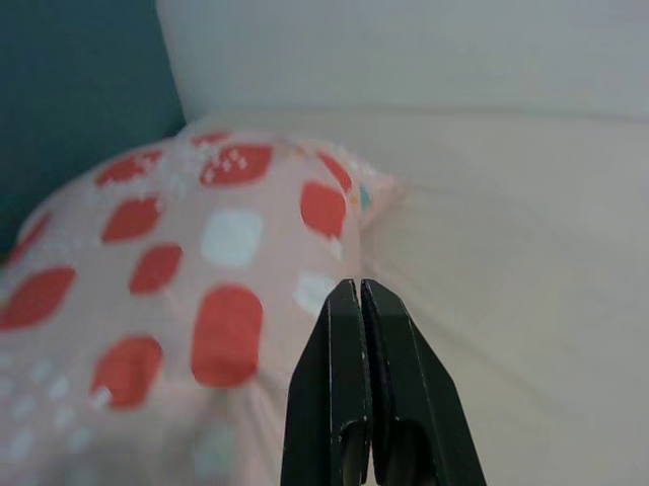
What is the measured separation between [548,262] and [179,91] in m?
0.715

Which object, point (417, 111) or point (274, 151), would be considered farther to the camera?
point (417, 111)

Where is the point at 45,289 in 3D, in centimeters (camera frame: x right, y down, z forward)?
(-21.2, 3.8, 31.6)

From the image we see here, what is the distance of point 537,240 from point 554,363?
179 millimetres

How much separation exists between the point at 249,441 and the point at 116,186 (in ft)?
0.895

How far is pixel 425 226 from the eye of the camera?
0.542 meters

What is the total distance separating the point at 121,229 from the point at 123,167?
9.9 centimetres

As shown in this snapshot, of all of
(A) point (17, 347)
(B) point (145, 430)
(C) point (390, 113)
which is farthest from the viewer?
(C) point (390, 113)

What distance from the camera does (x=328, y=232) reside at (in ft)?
1.208

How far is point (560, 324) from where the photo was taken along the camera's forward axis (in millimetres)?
434

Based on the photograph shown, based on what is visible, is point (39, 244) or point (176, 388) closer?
point (176, 388)

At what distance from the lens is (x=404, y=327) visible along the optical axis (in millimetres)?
83

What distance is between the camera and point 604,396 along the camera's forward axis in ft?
1.236

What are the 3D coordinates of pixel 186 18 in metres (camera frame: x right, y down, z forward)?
(-0.250, -0.399, 0.751)

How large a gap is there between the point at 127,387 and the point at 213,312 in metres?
0.067

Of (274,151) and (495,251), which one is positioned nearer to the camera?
(274,151)

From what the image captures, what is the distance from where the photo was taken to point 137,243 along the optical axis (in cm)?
33.0

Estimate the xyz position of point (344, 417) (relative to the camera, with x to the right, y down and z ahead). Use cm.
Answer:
(0.3, 2.8, 6.6)

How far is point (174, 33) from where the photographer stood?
76.5 cm

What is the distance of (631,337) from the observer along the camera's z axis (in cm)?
42.1

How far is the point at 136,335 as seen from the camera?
0.893 feet

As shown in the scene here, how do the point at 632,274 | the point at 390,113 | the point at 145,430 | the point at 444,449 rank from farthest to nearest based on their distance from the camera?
the point at 390,113 > the point at 632,274 > the point at 145,430 > the point at 444,449

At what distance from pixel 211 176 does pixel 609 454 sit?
0.410m
